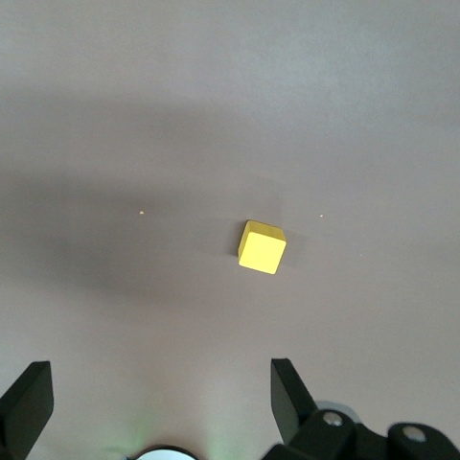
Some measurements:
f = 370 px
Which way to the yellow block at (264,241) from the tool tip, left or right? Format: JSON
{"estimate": "right"}

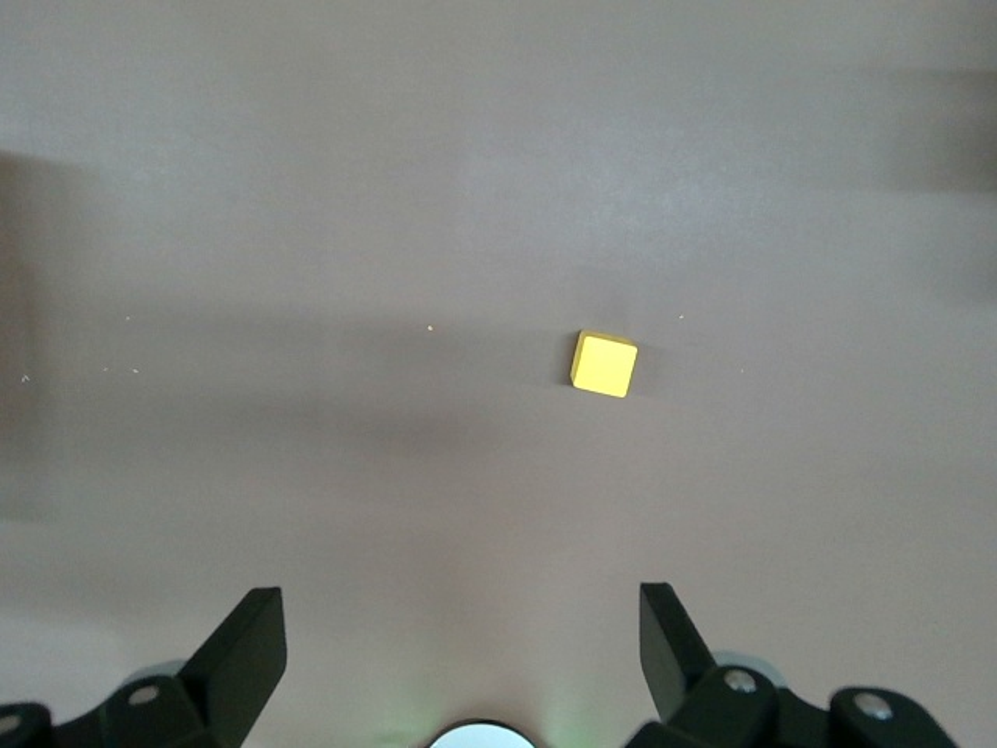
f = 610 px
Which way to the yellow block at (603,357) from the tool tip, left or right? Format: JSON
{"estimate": "right"}

